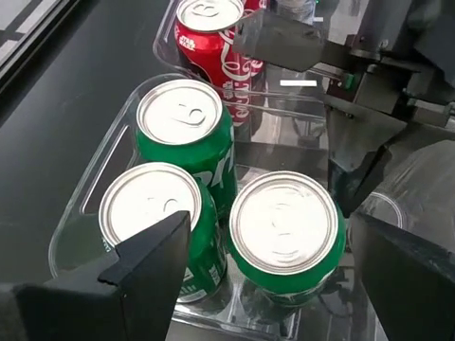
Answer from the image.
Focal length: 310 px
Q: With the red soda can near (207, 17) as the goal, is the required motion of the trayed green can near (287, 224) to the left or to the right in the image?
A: left
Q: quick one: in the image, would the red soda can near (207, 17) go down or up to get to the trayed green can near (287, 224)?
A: down
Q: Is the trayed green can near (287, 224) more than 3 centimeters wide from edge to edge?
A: yes
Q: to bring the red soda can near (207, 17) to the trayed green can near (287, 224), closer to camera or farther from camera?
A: closer
